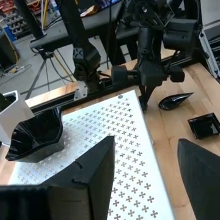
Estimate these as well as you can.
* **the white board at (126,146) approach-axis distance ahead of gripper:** 5.8 inches
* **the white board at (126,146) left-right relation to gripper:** Left
